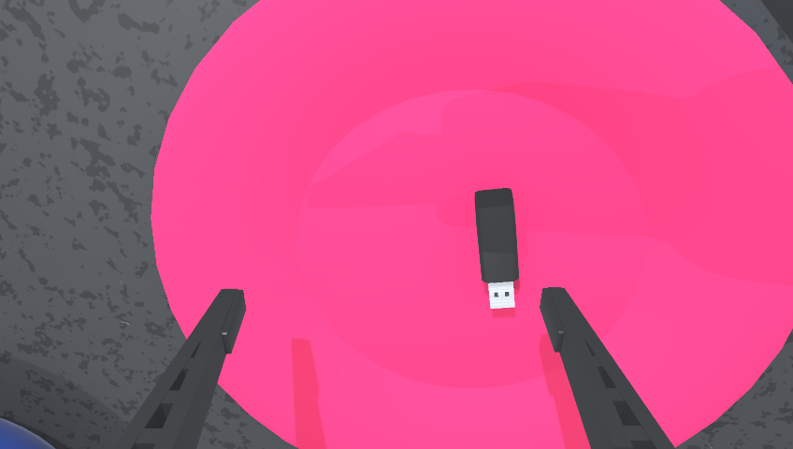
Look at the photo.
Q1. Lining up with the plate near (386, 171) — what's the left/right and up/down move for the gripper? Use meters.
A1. Left by 0.002 m and up by 0.015 m

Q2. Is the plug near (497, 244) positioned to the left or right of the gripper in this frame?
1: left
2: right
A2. 2: right

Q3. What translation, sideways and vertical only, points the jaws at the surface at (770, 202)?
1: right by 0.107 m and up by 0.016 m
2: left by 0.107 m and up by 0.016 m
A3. 1: right by 0.107 m and up by 0.016 m

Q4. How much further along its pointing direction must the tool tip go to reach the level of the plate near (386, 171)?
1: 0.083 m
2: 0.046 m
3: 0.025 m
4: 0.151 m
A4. 2: 0.046 m

